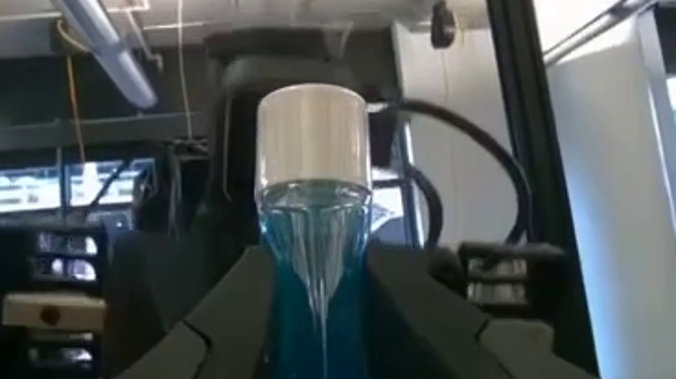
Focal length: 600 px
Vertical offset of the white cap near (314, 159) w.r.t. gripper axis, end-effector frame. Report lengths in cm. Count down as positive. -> -2
